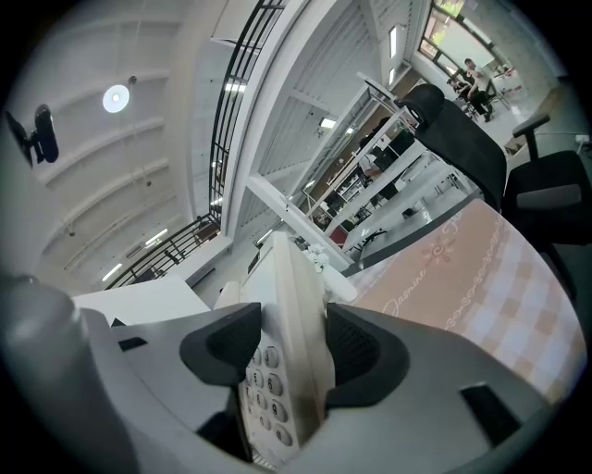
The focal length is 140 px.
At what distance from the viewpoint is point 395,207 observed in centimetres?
159.0

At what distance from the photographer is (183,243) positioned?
376.0cm

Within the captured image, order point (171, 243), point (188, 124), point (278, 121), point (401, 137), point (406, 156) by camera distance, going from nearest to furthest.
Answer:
1. point (406, 156)
2. point (401, 137)
3. point (278, 121)
4. point (188, 124)
5. point (171, 243)

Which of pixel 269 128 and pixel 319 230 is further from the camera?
pixel 319 230

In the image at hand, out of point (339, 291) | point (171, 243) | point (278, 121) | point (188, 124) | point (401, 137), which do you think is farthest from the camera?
point (171, 243)

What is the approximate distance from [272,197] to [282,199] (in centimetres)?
17.5

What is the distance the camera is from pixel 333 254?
225.4 cm

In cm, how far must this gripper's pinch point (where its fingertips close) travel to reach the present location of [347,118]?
194.6

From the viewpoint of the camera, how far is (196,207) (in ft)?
18.992

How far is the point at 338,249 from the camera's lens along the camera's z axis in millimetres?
2285

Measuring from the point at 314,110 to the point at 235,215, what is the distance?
2.957m

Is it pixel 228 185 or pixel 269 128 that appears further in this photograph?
pixel 228 185

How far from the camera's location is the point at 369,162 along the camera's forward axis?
72.78 inches

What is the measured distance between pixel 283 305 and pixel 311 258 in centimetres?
37.4

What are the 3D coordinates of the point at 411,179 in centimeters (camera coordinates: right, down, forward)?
(173.0, -83.8, 162.7)

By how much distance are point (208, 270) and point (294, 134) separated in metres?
4.653

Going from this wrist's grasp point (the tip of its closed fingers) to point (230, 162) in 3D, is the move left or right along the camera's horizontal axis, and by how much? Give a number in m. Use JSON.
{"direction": "left", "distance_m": 1.094}

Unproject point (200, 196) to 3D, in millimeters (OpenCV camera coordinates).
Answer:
(-4563, -1894, 5907)

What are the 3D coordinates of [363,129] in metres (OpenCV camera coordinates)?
(2.591, -3.965, 4.129)

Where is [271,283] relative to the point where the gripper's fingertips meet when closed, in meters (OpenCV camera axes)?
(-0.009, -0.019, -0.010)

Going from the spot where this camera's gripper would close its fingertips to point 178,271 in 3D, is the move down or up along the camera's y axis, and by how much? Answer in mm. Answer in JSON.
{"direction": "down", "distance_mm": 904}

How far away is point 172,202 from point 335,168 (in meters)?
7.527

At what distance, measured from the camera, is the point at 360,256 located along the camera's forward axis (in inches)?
97.87

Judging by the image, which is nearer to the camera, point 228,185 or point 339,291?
point 339,291

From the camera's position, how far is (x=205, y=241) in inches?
155.82

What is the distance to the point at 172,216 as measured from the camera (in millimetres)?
5645

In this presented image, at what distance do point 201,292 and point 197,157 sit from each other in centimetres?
501.5
